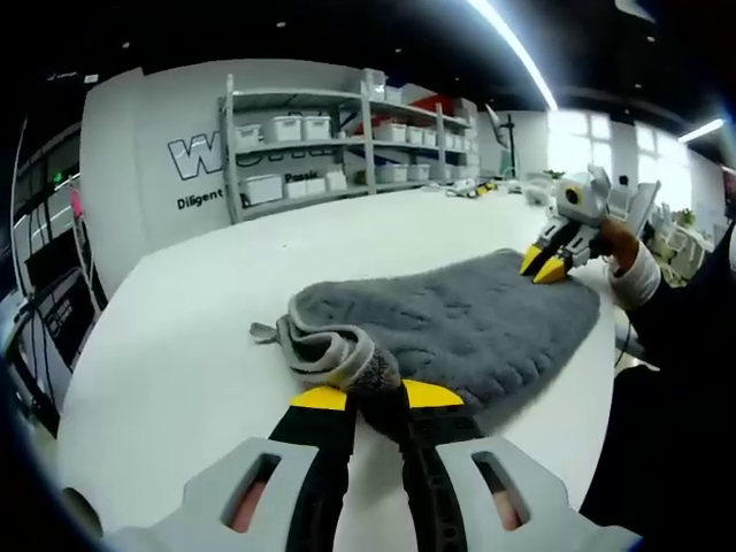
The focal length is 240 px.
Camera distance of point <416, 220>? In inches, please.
27.0in
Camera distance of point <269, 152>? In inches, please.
97.2in
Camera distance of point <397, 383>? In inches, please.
4.2in
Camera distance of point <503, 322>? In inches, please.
7.3in
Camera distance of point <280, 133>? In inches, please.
77.2in
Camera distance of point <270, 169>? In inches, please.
100.6in
